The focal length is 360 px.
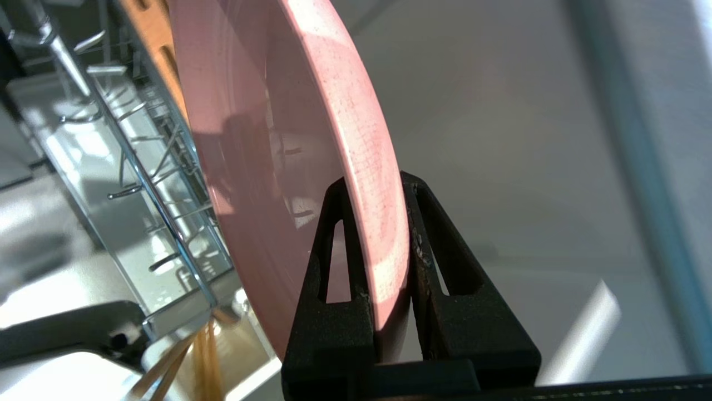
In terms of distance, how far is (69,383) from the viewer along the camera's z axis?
48.9cm

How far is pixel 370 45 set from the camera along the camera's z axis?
401mm

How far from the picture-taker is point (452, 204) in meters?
0.43
